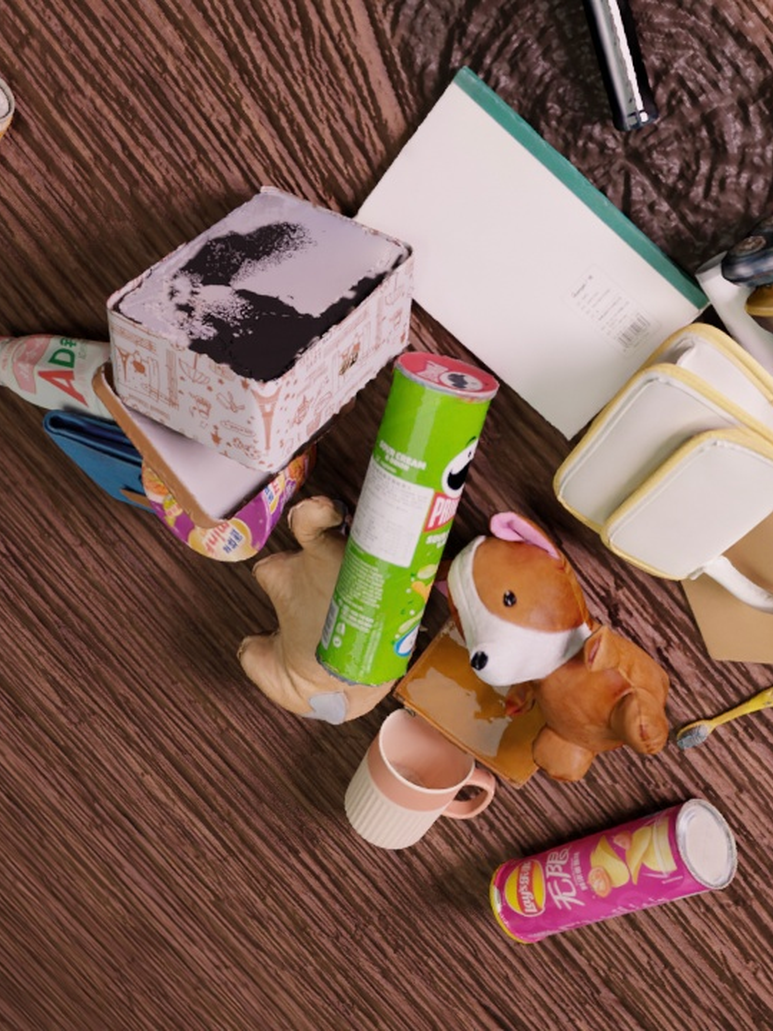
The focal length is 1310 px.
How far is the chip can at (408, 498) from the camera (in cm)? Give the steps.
Opposite edges: (452, 358), (347, 683)
Physical span across the line of sight ≈ 24.0 cm
Span in pixels = √((452 - 347)² + (683 - 358)²) = 342 px
Depth = focal length · physical span / span in pixels = 1310 · 24.0 / 342 = 91.9 cm
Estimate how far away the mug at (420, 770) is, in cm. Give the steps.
Opposite edges: (381, 724), (487, 807)
Physical span across the line of sight ≈ 11.5 cm
Span in pixels = √((487 - 381)² + (807 - 724)²) = 135 px
Depth = focal length · physical span / span in pixels = 1310 · 11.5 / 135 = 111.6 cm
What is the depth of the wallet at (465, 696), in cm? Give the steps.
Opposite edges: (409, 668), (538, 768)
Physical span across the line of sight ≈ 13.0 cm
Span in pixels = √((538 - 409)² + (768 - 668)²) = 163 px
Depth = focal length · physical span / span in pixels = 1310 · 13.0 / 163 = 104.5 cm
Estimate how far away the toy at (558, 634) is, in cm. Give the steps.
Opposite edges: (471, 540), (656, 754)
Physical span across the line of sight ≈ 20.3 cm
Span in pixels = √((656 - 471)² + (754 - 540)²) = 283 px
Depth = focal length · physical span / span in pixels = 1310 · 20.3 / 283 = 94.0 cm
